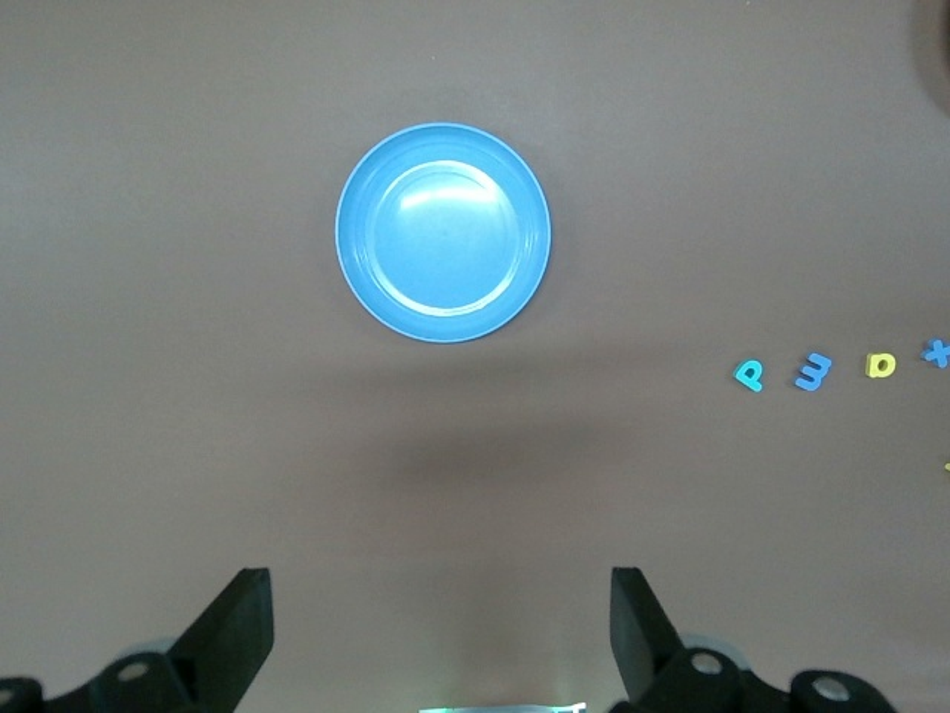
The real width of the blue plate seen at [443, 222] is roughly 20 cm.
